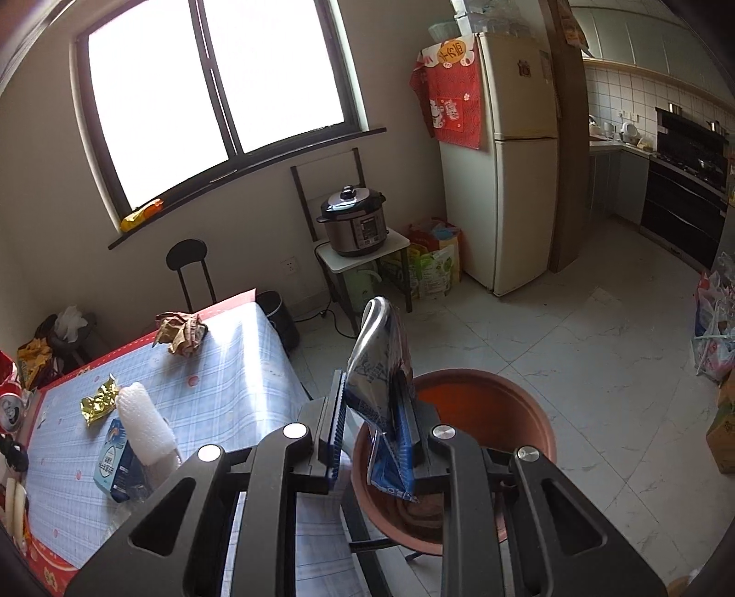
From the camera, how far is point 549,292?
143.2cm

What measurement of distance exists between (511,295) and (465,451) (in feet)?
5.399

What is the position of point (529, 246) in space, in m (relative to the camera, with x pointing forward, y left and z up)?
(1.349, -0.902, 0.326)

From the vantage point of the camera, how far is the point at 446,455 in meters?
0.068

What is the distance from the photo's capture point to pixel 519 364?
44.88 inches

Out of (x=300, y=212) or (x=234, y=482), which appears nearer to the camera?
(x=234, y=482)

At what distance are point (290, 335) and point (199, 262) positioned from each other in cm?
63.1

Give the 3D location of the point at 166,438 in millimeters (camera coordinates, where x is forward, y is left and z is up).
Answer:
(300, 289, -193)

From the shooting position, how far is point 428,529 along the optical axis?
37.4 centimetres

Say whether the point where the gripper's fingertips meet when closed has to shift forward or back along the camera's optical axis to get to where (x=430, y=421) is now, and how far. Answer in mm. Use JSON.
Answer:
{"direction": "back", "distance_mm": 47}

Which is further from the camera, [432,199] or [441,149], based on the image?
[432,199]

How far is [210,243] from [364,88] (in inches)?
45.06

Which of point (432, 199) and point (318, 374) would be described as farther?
point (432, 199)

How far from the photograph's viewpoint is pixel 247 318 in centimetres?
54.6

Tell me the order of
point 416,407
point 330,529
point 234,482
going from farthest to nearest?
point 330,529
point 416,407
point 234,482

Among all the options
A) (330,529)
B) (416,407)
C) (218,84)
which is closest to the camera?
(416,407)

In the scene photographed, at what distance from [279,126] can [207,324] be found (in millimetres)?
1226

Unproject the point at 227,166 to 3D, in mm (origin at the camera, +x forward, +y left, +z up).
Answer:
(1214, 720, 725)

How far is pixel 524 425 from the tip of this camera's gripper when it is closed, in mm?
326

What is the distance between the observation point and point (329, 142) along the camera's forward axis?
1.260 metres

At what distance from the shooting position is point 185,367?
1.556ft

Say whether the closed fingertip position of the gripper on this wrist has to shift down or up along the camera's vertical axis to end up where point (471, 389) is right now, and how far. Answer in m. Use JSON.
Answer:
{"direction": "down", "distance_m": 0.088}

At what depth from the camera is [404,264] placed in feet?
4.563

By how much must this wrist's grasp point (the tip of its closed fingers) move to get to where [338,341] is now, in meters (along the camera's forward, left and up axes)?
(1.362, 0.144, -0.157)

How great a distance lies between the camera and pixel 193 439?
1.121 ft

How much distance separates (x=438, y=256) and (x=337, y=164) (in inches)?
28.68

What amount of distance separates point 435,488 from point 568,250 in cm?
198.8
